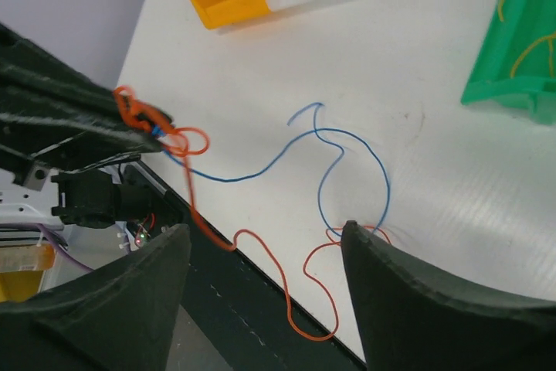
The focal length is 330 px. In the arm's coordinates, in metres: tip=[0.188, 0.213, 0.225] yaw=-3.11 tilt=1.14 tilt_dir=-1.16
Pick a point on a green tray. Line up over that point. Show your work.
Green tray: pixel (553, 97)
Going straight down, the gripper lands at: (407, 228)
Error right in the picture ~ 0.110 m
Error up in the picture ~ 0.078 m
Picture right, in the arm's axes = (cos(yaw), sin(yaw)) = (cos(-3.11), sin(-3.11)) = (-1.000, -0.032)
Picture up, in the arm's axes = (-sin(yaw), cos(yaw)) = (0.032, -1.000)
Move = error right * picture right + error up * picture up = 0.110 * (-1.000, -0.032) + 0.078 * (0.032, -1.000) = (-0.108, -0.082) m
Target = tip + move = (0.188, 0.213) + (-0.108, -0.082) = (0.080, 0.131) m
Length of the move = sqrt((-0.108)**2 + (-0.082)**2) = 0.136 m
Already lined up (within 0.02 m)? 0.136 >= 0.02, so no
